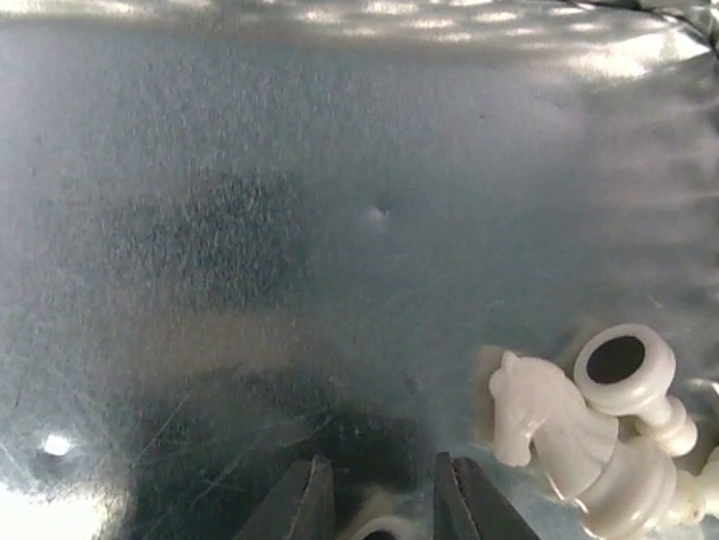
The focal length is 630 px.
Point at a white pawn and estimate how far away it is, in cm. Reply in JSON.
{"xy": [625, 367], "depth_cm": 9.9}
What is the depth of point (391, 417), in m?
0.101
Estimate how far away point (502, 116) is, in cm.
10.6
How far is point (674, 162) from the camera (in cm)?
11.4
